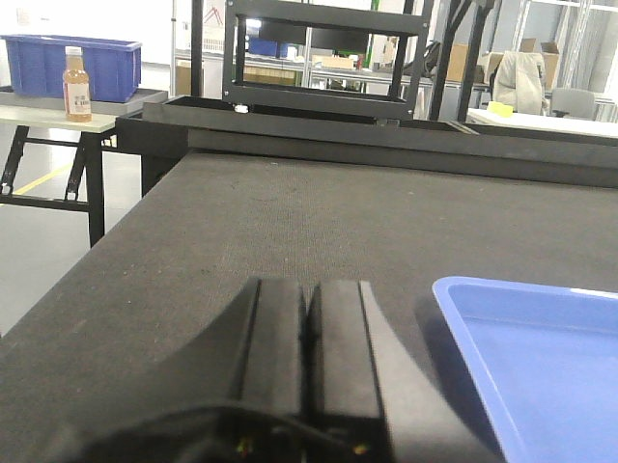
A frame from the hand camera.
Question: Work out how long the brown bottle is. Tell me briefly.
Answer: About 0.182 m, I think.

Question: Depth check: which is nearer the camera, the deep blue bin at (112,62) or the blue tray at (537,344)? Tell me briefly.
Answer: Closer: the blue tray

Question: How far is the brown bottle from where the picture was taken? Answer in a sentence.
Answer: The brown bottle sits about 1.186 m away.

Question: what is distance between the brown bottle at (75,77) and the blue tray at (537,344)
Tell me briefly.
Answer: About 1.166 m, straight-line.

